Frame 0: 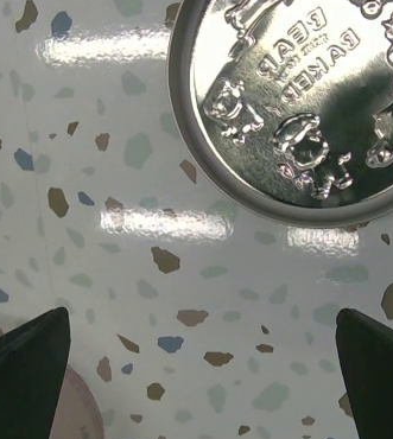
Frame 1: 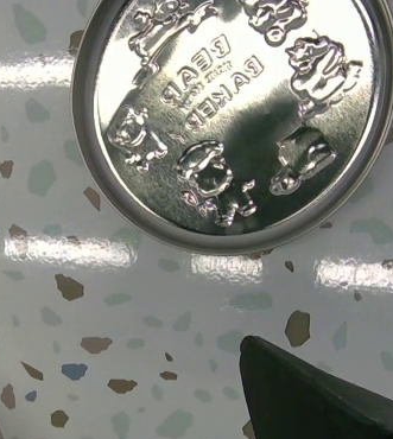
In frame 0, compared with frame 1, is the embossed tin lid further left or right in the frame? Right
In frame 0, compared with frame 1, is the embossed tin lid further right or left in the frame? Right
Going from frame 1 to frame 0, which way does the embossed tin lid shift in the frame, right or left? Right
